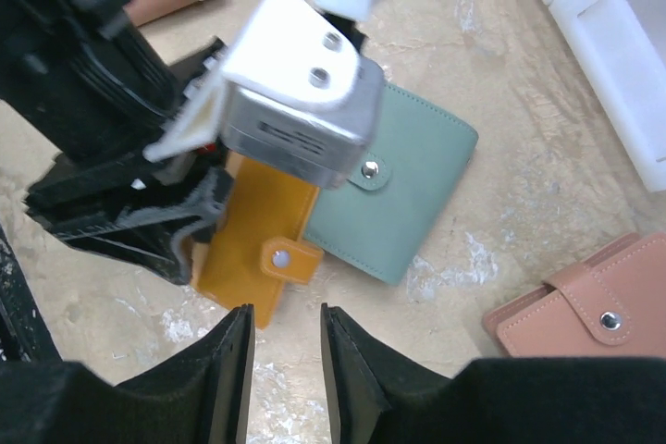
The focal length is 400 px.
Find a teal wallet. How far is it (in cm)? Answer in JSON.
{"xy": [397, 208], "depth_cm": 23.4}
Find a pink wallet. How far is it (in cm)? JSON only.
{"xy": [582, 310], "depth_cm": 21.5}
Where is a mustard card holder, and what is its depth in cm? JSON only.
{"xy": [251, 245], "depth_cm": 24.0}
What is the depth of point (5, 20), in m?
0.122
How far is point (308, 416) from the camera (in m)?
0.260
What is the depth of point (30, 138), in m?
0.296
